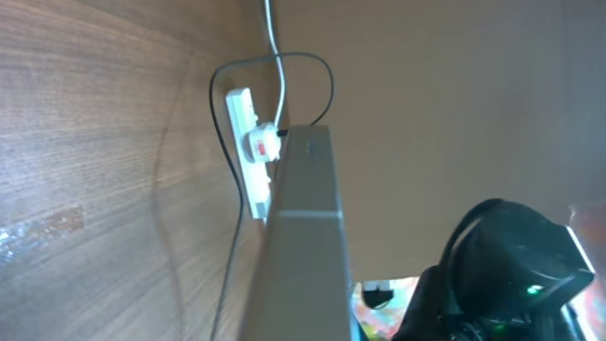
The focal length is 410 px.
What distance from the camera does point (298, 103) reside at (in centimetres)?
100.5

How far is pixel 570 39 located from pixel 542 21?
0.072 meters

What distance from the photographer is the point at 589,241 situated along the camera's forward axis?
7.689 ft

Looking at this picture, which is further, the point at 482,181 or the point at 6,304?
the point at 482,181

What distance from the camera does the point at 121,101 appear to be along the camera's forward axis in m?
0.339

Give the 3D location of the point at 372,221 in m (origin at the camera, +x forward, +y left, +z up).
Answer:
(1.017, -0.176, -0.129)

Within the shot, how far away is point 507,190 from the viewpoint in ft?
3.165

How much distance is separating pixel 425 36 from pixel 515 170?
382 mm

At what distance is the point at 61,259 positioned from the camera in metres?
0.259

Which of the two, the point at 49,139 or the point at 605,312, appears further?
the point at 605,312

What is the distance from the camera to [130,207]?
335 mm

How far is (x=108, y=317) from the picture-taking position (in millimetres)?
294

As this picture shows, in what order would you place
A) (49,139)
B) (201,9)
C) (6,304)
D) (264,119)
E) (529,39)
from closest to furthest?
(6,304) < (49,139) < (201,9) < (264,119) < (529,39)

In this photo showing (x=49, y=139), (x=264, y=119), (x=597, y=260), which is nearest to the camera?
(x=49, y=139)

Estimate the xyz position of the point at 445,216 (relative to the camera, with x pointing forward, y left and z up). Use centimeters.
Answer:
(99.1, -35.1, -11.4)

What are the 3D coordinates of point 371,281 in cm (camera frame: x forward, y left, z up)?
(104.3, -17.8, -28.9)

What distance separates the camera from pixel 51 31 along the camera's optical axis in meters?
0.270

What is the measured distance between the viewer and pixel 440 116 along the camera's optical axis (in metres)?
0.954

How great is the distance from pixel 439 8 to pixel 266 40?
402 millimetres

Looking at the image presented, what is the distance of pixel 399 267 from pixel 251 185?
1.836 ft

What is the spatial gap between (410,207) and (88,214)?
2.718 ft

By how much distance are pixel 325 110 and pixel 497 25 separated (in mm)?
433
